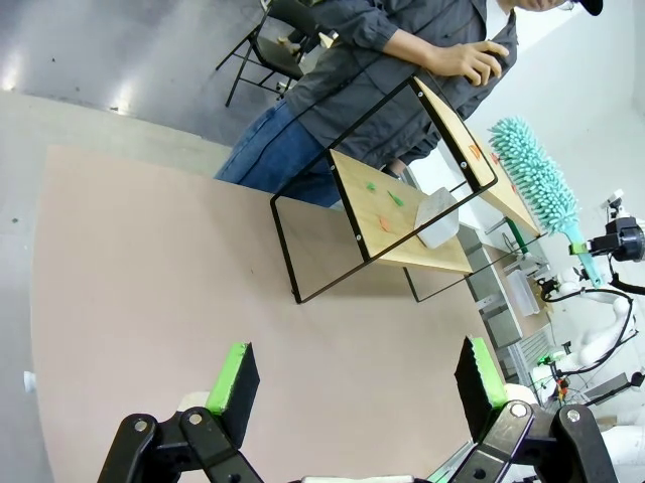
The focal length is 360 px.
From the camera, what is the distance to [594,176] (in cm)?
236.5

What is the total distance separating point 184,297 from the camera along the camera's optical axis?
46.7 centimetres

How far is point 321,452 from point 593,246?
63.5 centimetres

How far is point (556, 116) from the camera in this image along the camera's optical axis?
227.8cm

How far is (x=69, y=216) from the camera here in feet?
1.291

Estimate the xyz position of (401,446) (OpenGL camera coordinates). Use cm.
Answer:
(12.9, -33.4, -58.7)

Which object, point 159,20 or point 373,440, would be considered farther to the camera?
point 159,20

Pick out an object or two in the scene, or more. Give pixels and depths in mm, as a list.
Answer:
- shelf [398,201]: 664 mm

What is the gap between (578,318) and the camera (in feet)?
6.902

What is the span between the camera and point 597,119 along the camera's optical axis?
2272 millimetres

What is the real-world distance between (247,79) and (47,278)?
2861mm

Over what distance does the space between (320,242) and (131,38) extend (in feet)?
8.412

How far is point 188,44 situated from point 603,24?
3218mm

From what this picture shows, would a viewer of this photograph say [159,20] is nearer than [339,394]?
No

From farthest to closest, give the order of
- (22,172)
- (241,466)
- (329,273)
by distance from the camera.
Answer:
(22,172)
(329,273)
(241,466)

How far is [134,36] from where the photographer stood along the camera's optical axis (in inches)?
83.07

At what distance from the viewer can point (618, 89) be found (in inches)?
78.84

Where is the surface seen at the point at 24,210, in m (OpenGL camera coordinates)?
(-1.263, 0.206, -1.118)
